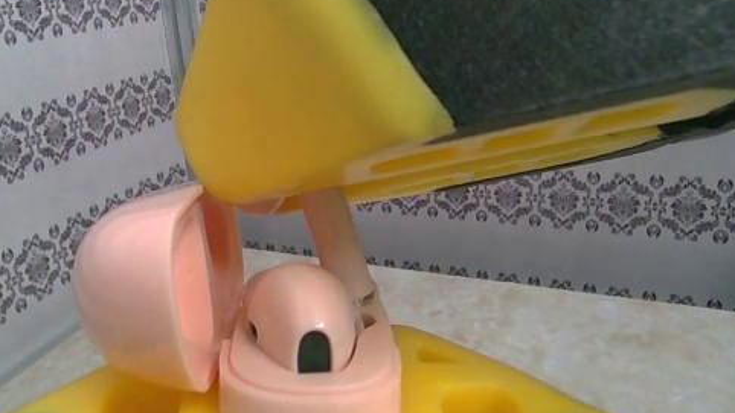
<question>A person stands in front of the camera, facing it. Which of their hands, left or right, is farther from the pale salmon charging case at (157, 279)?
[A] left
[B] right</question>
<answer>[A]</answer>
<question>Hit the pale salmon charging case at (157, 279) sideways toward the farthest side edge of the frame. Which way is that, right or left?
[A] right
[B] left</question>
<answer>[A]</answer>
